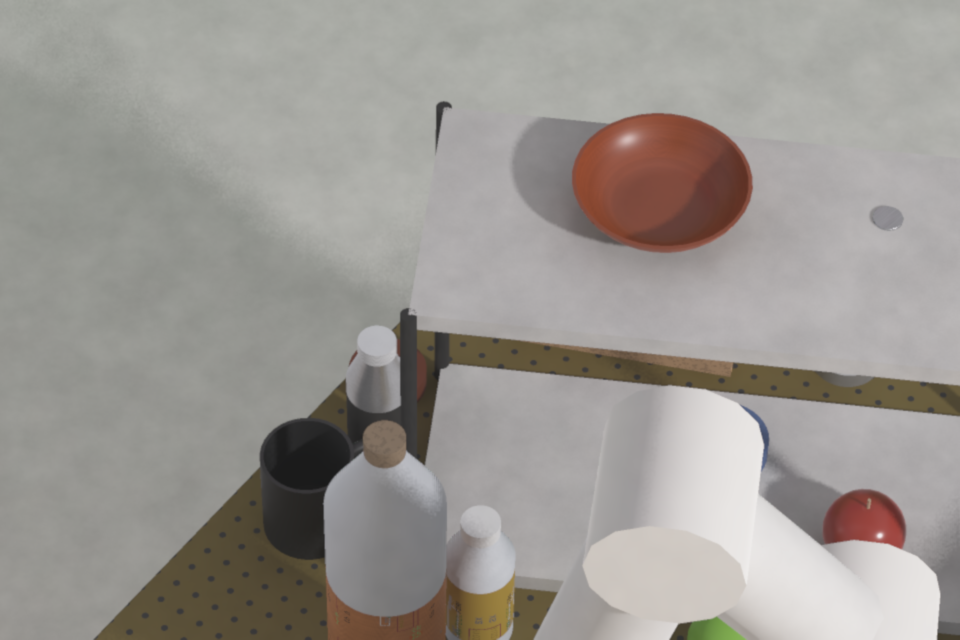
Query: Calculate the distance from point <689, 208> to the bottle near <385, 544>.
Result: 0.34 m
Query: Which one is closer to the lens, point <197, 25> or the bottle near <385, 544>, in this image?
Result: the bottle near <385, 544>
Query: I need to know which is nearer the camera, point <689, 208> or point <627, 565>.
Result: point <627, 565>
Query: Is the bowl near <662, 182> at a shallower depth than point <663, 617>? Return a boolean.
Result: false
Query: In this photo, does the coin near <887, 218> lie less than 2 m from the point the shot was taken from? Return a boolean.
Result: false
Query: Which one is farther, camera-wise: point <204, 475> or point <747, 248>?
Result: point <204, 475>
Query: Determine whether point <33, 283> is positioned at a distance of less than 3 m from the camera. Return a boolean.
Result: false
Query: What's the spatial distance between the bowl near <662, 182> and point <627, 565>?
Result: 0.56 m
